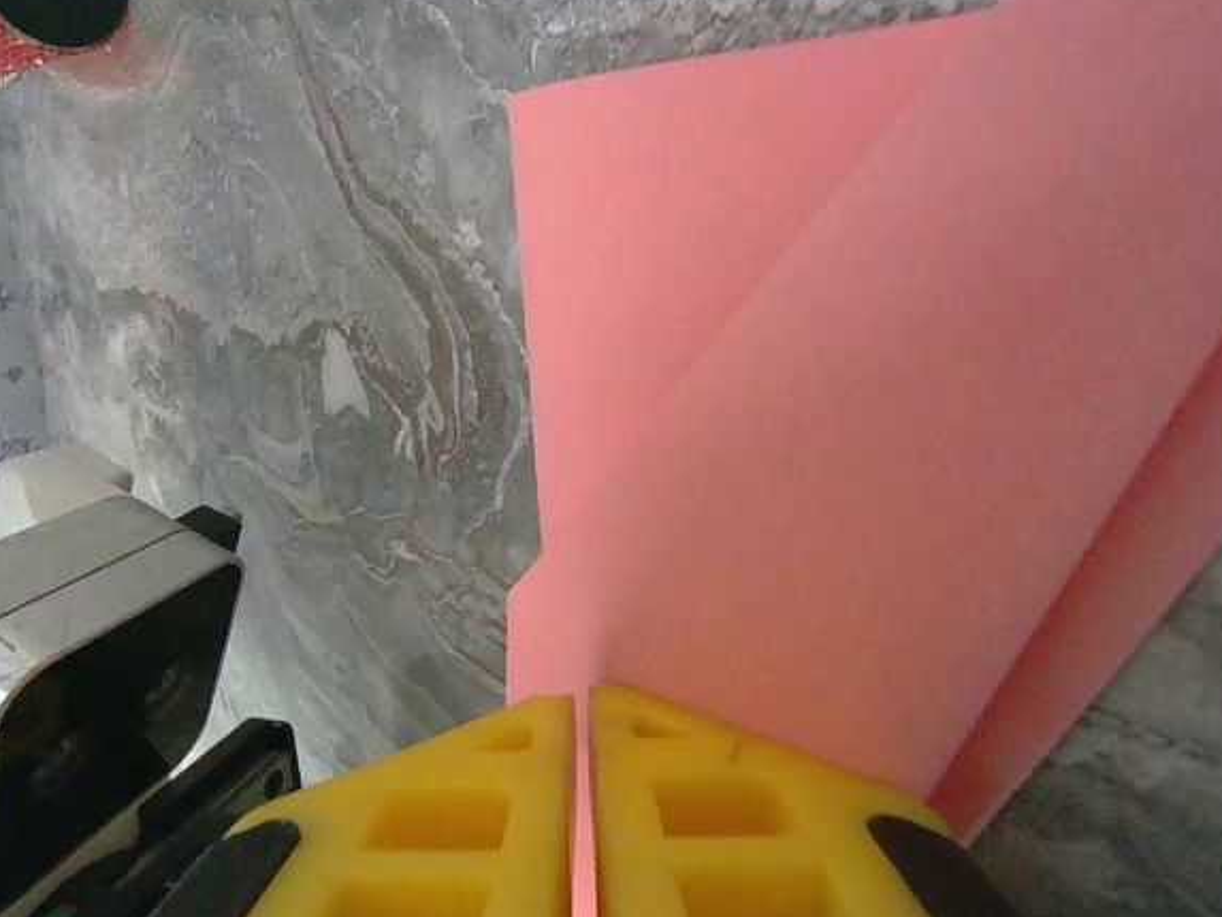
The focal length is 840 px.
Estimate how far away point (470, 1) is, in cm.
11.3
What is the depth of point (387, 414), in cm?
15.3
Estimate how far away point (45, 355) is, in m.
0.52
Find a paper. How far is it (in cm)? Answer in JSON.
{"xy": [824, 542], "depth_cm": 6.6}
